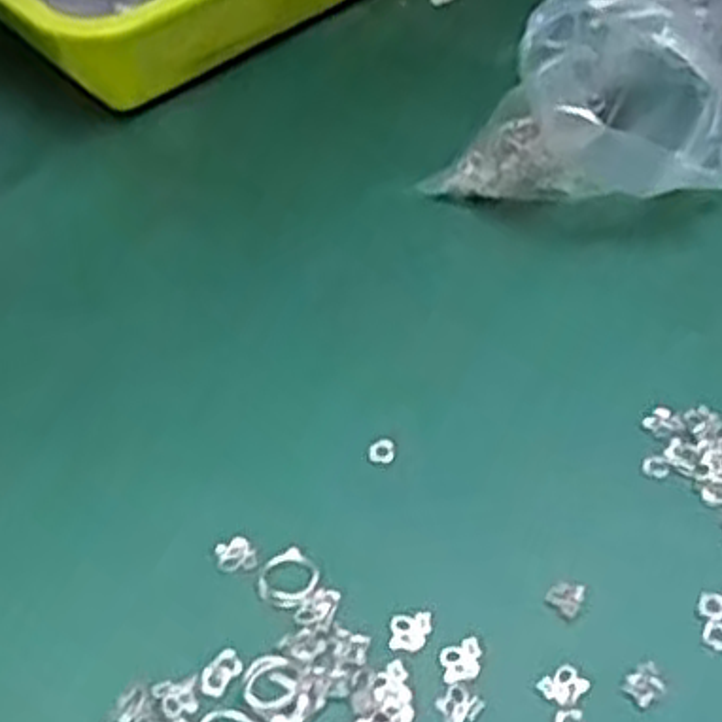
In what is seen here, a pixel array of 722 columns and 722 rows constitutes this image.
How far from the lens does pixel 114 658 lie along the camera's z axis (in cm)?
43.7

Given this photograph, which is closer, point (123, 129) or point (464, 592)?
point (464, 592)

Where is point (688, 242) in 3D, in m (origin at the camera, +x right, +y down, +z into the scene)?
(0.151, -0.054, 0.550)

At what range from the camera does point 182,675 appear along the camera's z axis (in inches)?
16.90

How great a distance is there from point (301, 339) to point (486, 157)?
0.431 feet

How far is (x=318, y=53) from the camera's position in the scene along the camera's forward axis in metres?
0.660

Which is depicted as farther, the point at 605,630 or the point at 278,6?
the point at 278,6

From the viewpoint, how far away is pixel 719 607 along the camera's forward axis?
1.410 ft

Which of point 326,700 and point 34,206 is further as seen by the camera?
point 34,206

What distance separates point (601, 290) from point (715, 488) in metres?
0.119

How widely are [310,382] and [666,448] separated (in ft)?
0.491

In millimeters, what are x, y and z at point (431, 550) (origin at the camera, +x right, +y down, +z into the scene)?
(26, 69, 452)

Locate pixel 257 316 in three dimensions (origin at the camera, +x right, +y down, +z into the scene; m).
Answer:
(-0.045, -0.020, 0.549)

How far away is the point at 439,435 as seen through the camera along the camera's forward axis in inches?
19.51

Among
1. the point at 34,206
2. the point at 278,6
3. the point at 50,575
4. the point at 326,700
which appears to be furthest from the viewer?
the point at 278,6

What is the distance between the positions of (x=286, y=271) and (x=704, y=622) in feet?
0.797

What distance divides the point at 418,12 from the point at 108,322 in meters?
0.282

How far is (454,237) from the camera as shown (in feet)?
1.863

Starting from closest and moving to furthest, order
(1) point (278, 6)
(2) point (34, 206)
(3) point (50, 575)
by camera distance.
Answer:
(3) point (50, 575) → (2) point (34, 206) → (1) point (278, 6)

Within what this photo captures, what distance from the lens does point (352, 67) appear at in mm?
654

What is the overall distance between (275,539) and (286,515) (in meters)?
0.011

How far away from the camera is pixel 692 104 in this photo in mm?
542

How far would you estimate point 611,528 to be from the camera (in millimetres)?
458
